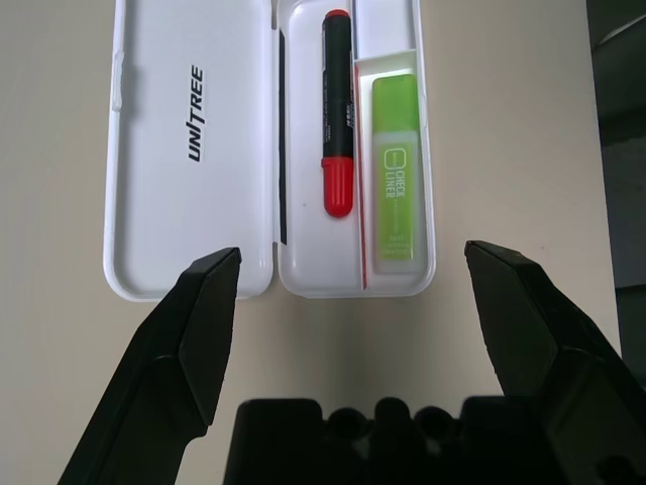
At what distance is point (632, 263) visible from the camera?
762 millimetres

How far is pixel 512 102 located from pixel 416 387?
163mm

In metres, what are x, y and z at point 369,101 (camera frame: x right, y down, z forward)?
(0.027, -0.085, 0.235)

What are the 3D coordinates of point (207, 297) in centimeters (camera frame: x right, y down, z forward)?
(-2.8, 1.3, 9.6)

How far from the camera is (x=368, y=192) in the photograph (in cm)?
22.9

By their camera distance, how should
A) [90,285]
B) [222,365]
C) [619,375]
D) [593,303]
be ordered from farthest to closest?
1. [90,285]
2. [593,303]
3. [222,365]
4. [619,375]

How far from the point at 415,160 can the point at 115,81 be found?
15.2cm

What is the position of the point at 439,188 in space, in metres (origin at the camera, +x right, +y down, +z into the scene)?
(0.064, -0.031, 0.221)

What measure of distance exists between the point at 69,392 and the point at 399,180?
250 mm

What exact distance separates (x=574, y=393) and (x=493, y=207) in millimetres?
154

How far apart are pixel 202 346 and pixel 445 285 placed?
15.3 centimetres

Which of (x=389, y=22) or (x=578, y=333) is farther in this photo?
(x=389, y=22)

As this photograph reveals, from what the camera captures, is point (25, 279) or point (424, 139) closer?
point (424, 139)

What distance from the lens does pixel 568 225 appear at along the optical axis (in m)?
0.202

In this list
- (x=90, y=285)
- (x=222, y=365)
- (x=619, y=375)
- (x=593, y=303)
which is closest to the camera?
(x=619, y=375)

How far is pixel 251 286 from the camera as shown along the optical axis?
217 mm

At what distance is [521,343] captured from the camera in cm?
8.7

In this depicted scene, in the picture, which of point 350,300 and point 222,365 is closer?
point 222,365

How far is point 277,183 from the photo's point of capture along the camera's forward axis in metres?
0.235

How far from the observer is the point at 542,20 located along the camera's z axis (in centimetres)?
21.9

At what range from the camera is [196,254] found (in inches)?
7.86

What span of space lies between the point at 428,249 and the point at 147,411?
0.168 m

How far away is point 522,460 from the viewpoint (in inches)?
2.08
